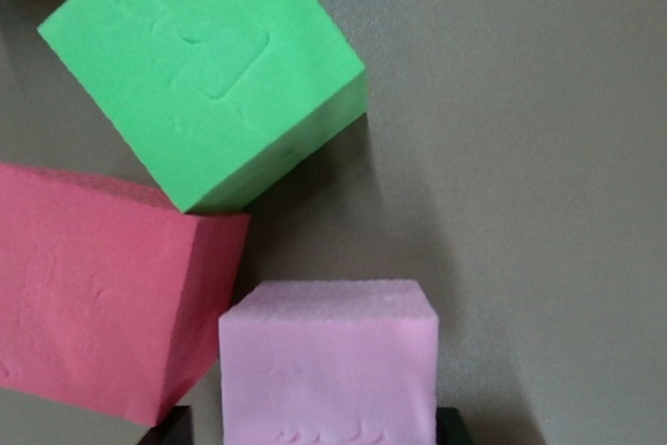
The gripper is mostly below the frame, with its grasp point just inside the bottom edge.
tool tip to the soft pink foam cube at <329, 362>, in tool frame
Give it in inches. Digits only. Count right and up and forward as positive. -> +0.3, +1.4, -1.1
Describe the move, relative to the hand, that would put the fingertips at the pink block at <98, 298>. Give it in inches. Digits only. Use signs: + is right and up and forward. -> -2.2, +2.2, -1.3
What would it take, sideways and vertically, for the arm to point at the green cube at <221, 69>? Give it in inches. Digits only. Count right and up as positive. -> -0.8, +4.5
